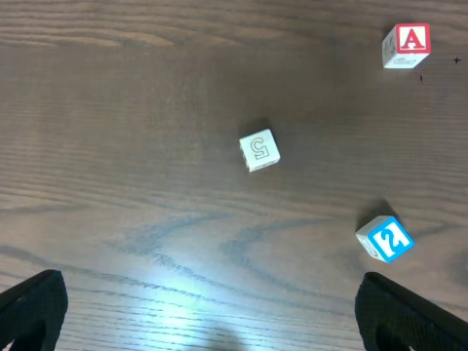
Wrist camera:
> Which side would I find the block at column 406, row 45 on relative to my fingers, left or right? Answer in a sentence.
Aligning the TCP with the block at column 406, row 45 requires a shift to the right.
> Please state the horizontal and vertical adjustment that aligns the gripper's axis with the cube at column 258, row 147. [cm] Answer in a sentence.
It's 5 centimeters right and 3 centimeters down in the gripper's frame.
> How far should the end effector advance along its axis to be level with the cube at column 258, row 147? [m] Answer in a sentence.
To be level with the cube at column 258, row 147, the gripper must still advance 0.20 meters.
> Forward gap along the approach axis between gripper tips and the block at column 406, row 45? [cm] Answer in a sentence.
Counting only the direction the gripper points, the block at column 406, row 45 is ahead of the jaw tips by 24 centimeters.
